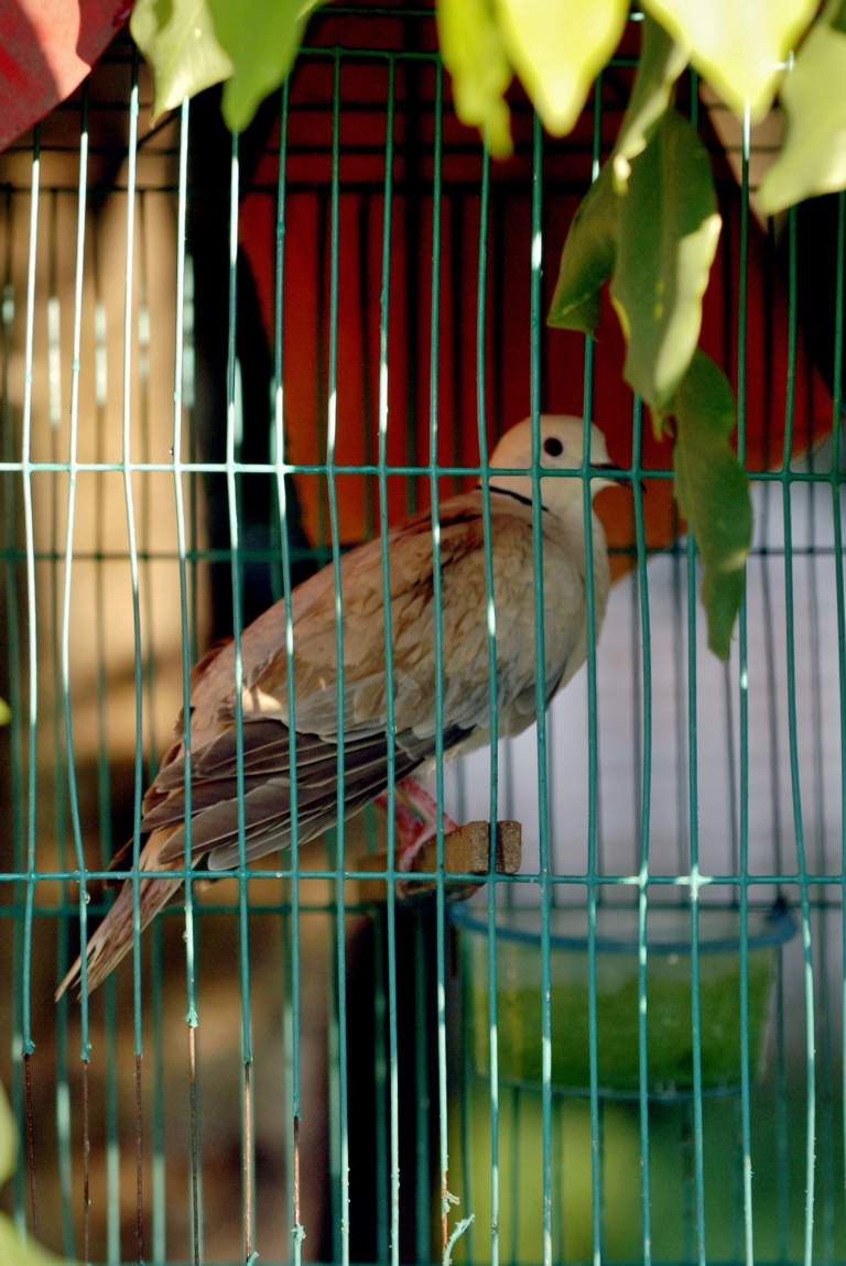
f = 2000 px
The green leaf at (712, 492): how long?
I make the green leaf at (712, 492) about 0.079 m.
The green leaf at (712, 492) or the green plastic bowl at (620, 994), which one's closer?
Should be the green leaf.
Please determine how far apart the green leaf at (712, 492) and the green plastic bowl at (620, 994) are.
Around 0.438 m.
